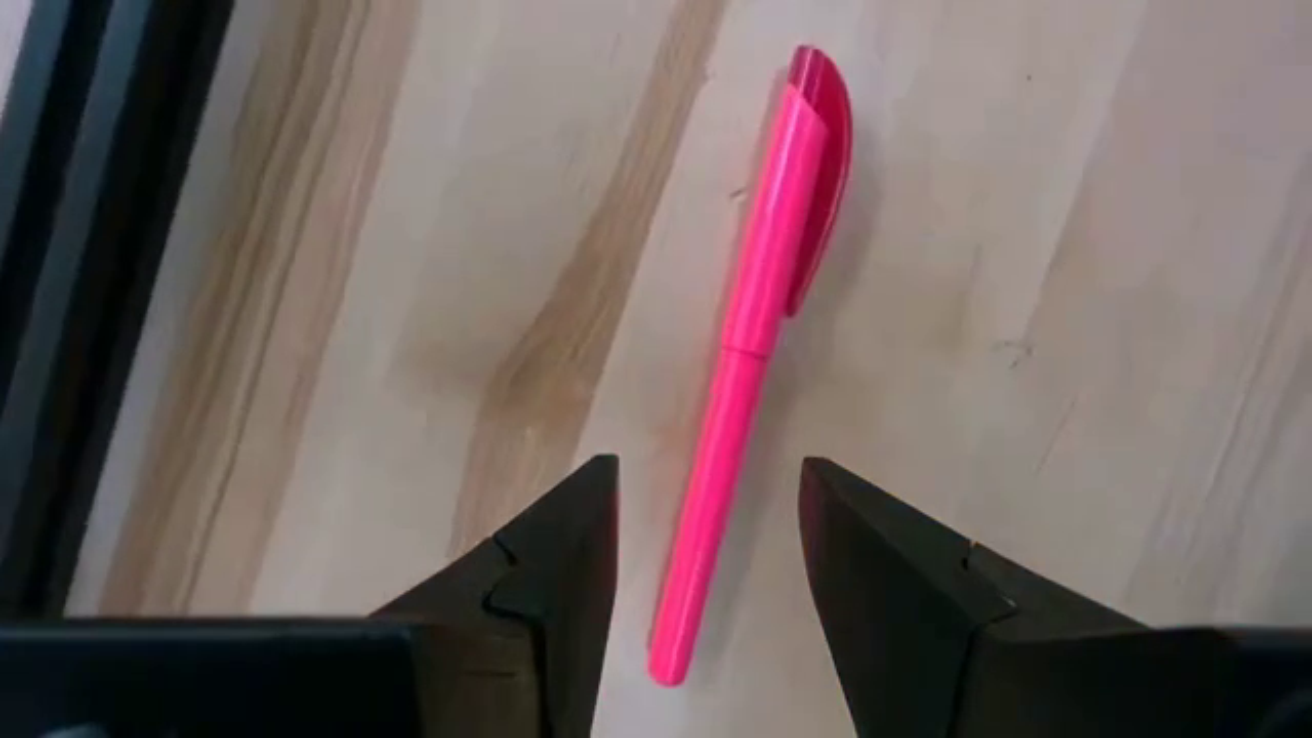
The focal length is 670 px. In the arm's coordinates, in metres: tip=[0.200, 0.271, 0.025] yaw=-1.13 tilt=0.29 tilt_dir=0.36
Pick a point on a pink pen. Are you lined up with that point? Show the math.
Pink pen: pixel (749, 353)
Where the gripper would land: (705, 456)
Error right in the image ≈ 0.009 m
Error up in the image ≈ 0.022 m
Image right, in the arm's axes = (cos(yaw), sin(yaw)) = (cos(-1.13), sin(-1.13)) = (0.427, -0.904)
Image up, in the arm's axes = (-sin(yaw), cos(yaw)) = (0.904, 0.427)
Move = error right · image right + error up · image up = 0.009 · (0.427, -0.904) + 0.022 · (0.904, 0.427) = (0.024, 0.001) m
Target = tip + move = (0.200, 0.271) + (0.024, 0.001) = (0.224, 0.272) m
Distance to move = √(0.024² + 0.001²) = 0.024 m
Lined up (within 0.02 m)? 0.024 ≥ 0.02, so no
